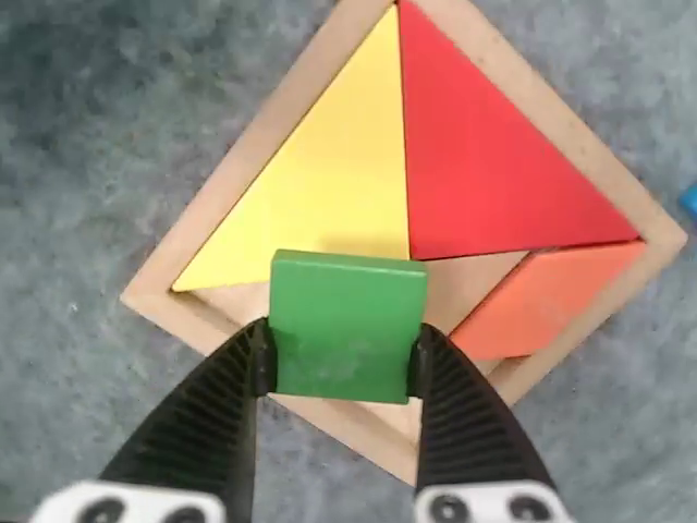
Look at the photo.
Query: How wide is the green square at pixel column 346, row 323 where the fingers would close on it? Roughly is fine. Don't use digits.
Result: four centimetres
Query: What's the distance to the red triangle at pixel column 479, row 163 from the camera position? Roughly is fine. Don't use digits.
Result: fifteen centimetres
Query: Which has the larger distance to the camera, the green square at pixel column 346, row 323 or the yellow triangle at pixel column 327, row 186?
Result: the yellow triangle
